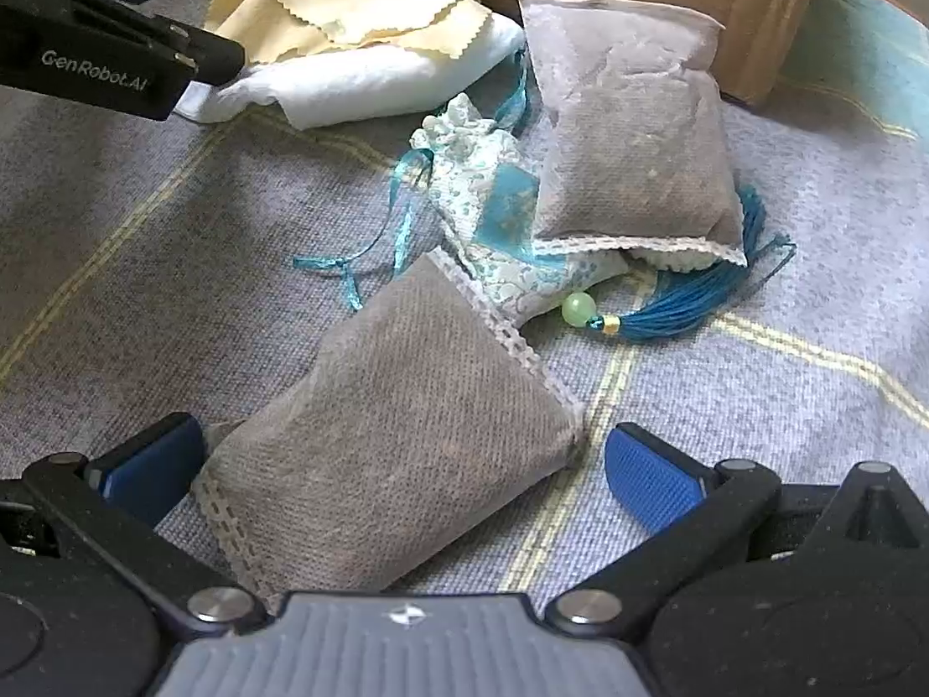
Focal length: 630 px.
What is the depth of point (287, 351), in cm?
16.6
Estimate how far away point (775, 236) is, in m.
0.194
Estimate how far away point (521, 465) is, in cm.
13.8
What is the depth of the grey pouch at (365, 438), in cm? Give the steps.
Actual size: about 5.1 cm
Edges: (310, 368), (448, 543)
Size in pixels = sqrt((448 - 310)^2 + (543 - 368)^2) = 223 px
Depth = focal length * actual size / size in pixels = 630 * 5.1 / 223 = 14.4 cm
